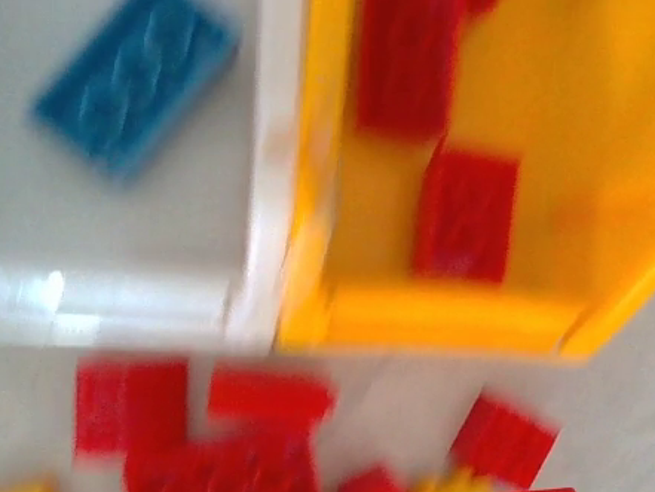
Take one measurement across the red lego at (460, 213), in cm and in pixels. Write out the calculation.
Actual size ≈ 3.5 cm
Edges: (419, 208), (512, 220)
Size in pixels = √((512 - 419)² + (220 - 208)²) = 94 px
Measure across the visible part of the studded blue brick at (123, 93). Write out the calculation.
Actual size ≈ 5.8 cm
Edges: (78, 148), (199, 3)
Size in pixels = √((199 - 78)² + (148 - 3)²) = 189 px
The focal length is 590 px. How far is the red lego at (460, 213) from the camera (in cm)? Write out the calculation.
Distance = focal length × actual size / size in pixels = 590 × 3.5 / 94 = 22.0 cm
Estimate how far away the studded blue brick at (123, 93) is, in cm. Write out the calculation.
Distance = focal length × actual size / size in pixels = 590 × 5.8 / 189 = 18.1 cm
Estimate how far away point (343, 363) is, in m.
0.232
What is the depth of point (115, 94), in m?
0.177
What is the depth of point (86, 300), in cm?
17.1
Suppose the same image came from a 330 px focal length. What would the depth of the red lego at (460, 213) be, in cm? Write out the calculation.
Distance = focal length × actual size / size in pixels = 330 × 3.5 / 94 = 12.3 cm
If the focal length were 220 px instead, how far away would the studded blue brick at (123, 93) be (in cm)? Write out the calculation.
Distance = focal length × actual size / size in pixels = 220 × 5.8 / 189 = 6.8 cm
